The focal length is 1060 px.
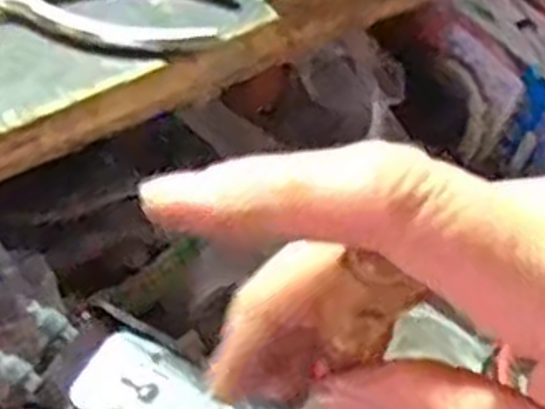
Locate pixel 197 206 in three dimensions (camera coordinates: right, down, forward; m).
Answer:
(-0.015, 0.000, 0.214)

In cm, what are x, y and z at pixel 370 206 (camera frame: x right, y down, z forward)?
(1.9, 0.0, 20.9)

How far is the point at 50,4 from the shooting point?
0.400 m

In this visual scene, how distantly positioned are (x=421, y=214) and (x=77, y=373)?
0.571 feet

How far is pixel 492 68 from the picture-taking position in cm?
58.0

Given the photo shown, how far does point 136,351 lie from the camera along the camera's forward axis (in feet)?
1.154

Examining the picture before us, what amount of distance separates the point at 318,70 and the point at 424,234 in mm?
343

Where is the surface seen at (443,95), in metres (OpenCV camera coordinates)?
(0.093, -0.060, 0.594)

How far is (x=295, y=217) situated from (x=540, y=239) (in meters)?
0.046

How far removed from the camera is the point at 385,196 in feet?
0.682

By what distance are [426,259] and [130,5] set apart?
0.764 feet

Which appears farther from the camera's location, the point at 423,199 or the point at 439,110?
the point at 439,110

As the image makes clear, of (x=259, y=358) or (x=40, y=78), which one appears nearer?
(x=259, y=358)

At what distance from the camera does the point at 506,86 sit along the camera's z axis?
1.896 feet

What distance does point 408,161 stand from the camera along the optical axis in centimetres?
21.1

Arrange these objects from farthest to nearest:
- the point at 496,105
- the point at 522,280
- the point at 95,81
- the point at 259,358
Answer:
the point at 496,105, the point at 95,81, the point at 259,358, the point at 522,280

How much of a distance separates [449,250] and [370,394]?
0.056 m

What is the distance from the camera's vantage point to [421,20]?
587mm

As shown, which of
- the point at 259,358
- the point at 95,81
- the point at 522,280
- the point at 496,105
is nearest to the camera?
the point at 522,280

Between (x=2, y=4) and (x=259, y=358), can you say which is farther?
(x=2, y=4)

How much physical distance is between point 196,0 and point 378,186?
0.221 meters

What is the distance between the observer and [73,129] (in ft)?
1.223

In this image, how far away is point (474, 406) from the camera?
235 millimetres
